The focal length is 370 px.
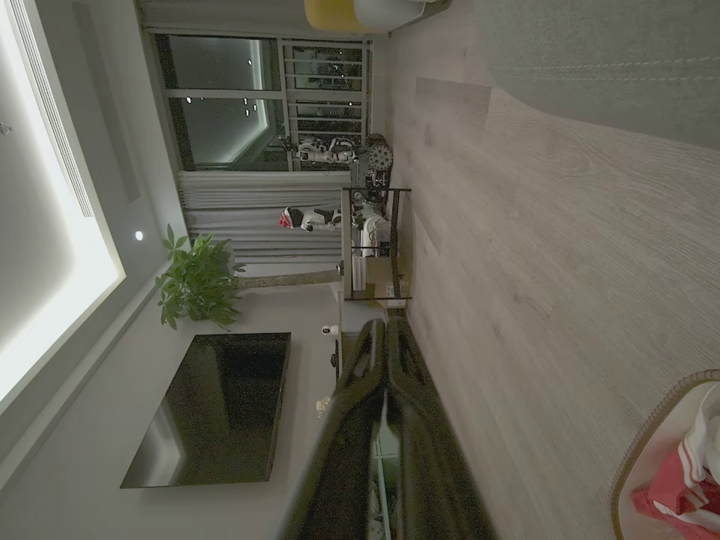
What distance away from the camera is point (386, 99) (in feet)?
11.657

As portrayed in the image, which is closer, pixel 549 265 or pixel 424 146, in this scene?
pixel 549 265

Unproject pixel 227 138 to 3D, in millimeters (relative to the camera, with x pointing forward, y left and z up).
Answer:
(3972, 1361, 1359)

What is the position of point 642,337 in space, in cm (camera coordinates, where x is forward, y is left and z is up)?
(58.9, -46.7, -11.3)

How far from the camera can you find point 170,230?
13.187 feet

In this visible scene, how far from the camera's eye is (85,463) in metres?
2.265

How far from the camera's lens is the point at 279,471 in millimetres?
2076

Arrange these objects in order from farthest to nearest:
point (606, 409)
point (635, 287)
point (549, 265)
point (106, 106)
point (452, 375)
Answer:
point (106, 106) > point (452, 375) > point (549, 265) > point (606, 409) > point (635, 287)

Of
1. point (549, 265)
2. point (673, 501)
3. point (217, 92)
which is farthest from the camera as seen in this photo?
point (217, 92)

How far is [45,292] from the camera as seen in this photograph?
2835 mm

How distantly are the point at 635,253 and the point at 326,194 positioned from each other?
11.607ft

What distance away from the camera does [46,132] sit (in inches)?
111.19

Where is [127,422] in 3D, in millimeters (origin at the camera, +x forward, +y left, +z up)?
(2506, 1498, -991)

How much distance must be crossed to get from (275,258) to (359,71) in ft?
6.914

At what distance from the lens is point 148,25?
10.497ft

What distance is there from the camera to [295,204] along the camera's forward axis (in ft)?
13.189

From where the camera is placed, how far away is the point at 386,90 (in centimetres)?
351.4

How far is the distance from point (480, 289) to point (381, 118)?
2.848 metres

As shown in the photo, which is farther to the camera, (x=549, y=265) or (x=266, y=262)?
(x=266, y=262)

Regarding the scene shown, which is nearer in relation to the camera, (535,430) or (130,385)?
(535,430)

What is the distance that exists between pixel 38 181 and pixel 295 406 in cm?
246.3

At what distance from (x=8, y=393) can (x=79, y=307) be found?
0.890 metres

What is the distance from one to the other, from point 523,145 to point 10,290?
3.197 metres
